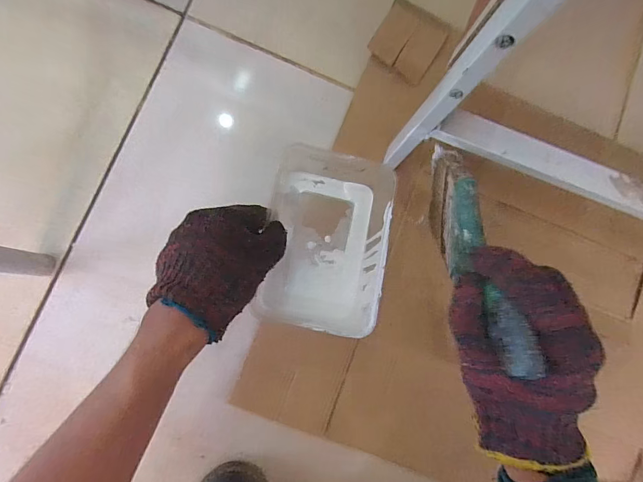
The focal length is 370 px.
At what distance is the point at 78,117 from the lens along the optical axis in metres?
0.45

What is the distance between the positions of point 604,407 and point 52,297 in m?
0.71

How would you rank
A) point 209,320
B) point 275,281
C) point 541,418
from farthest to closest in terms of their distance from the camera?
point 275,281
point 209,320
point 541,418

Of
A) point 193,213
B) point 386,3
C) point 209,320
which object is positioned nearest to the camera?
point 209,320

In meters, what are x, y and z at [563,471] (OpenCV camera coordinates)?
(0.144, 0.137, 0.220)

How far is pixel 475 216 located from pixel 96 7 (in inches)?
19.93

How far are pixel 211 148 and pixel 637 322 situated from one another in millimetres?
599

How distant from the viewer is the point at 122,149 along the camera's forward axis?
45.0cm

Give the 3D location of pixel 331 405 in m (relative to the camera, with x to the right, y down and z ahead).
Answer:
(0.012, 0.195, 0.440)

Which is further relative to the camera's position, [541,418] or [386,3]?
[386,3]

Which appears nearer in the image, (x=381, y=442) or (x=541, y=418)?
(x=541, y=418)

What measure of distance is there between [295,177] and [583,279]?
39.3 cm

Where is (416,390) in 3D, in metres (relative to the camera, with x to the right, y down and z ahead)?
(0.113, 0.178, 0.443)

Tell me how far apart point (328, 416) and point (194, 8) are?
53.2 centimetres

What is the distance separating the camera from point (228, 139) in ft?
1.59

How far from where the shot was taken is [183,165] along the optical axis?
47.6cm

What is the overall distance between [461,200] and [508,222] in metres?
0.23

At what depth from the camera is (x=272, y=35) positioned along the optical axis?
485 mm

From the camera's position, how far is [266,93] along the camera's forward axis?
480 millimetres

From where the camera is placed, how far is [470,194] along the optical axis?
289 mm

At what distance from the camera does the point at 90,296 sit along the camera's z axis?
0.45 m

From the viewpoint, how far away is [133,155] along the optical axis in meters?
0.45

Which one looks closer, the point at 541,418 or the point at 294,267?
the point at 541,418
